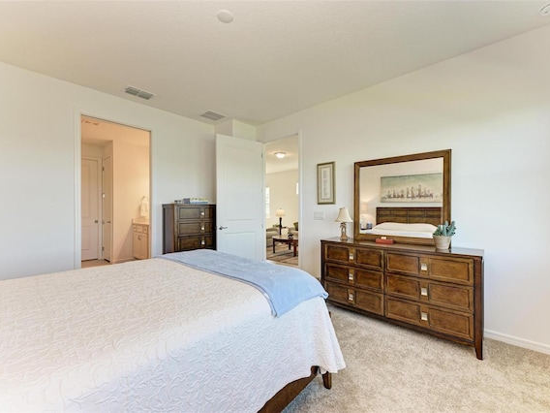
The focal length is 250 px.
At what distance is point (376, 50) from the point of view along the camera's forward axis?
2.36 meters

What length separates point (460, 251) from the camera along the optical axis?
2177 millimetres

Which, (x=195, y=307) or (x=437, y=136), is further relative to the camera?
(x=437, y=136)

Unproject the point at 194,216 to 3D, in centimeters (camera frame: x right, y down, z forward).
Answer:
(-117, 15, 376)

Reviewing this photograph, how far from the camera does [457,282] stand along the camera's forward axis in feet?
6.83

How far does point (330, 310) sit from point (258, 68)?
278cm

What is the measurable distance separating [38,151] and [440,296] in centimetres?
427

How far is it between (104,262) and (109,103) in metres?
3.61

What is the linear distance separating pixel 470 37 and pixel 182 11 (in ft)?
7.86

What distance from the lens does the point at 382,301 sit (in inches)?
98.5

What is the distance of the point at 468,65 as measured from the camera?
2.39 metres

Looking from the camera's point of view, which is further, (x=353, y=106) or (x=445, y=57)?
(x=353, y=106)

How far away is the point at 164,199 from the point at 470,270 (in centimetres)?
378

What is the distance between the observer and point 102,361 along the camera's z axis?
32.2 inches

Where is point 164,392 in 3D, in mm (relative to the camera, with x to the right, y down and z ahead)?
(-380, 639, 890)

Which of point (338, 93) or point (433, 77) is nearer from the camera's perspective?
point (433, 77)

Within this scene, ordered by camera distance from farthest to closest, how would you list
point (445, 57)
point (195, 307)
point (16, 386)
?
point (445, 57), point (195, 307), point (16, 386)

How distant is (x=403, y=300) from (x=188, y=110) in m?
3.66

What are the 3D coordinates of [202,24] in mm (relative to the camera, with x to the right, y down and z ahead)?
(-571, -1448, 2051)

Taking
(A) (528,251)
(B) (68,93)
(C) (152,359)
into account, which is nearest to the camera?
(C) (152,359)

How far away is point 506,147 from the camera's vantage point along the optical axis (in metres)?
2.19

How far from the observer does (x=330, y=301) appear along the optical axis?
299cm

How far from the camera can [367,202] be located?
10.00 feet
